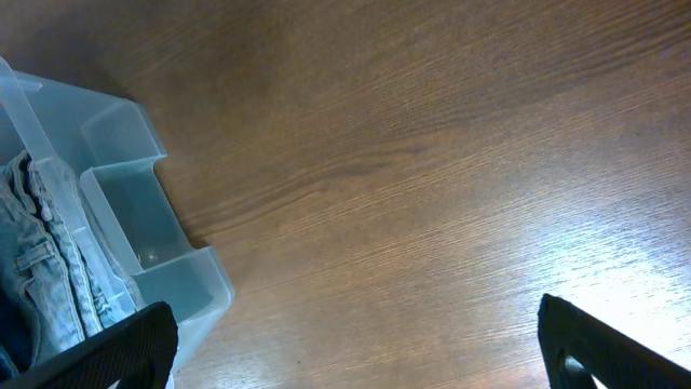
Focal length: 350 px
Would you say the container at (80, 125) is left or right of the gripper?
I'm going with left.
How far is it, along the gripper's heading, from the fingertips to the container? A rough figure will do.
Around 28 centimetres forward.
